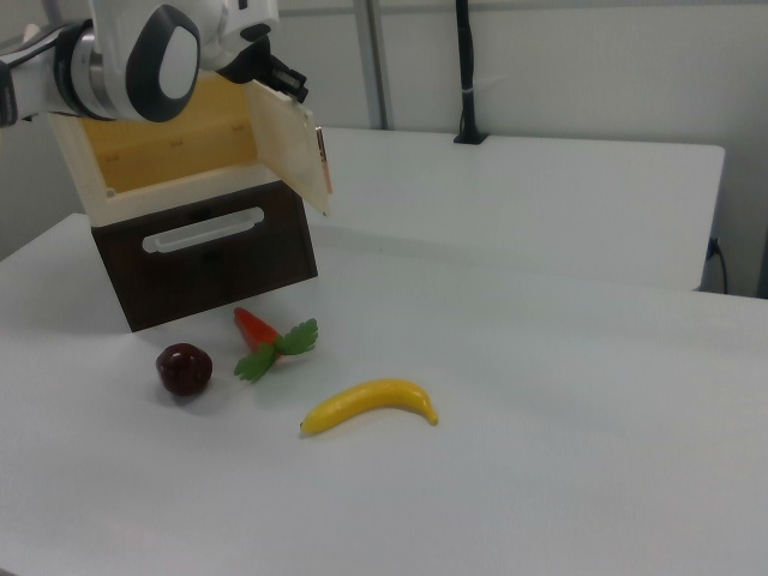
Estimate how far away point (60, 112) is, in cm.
77.4
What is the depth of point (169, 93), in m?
0.73
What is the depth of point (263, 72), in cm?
88.3
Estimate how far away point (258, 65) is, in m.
0.87
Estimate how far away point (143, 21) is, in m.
0.70
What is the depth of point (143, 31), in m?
0.71
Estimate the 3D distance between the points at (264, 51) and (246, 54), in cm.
3.0
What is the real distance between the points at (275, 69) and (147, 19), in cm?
21.3
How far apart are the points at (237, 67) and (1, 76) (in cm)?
25.6
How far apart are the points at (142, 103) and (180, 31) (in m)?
0.08
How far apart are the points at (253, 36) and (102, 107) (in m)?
0.18
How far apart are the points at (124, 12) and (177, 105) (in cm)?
9.7
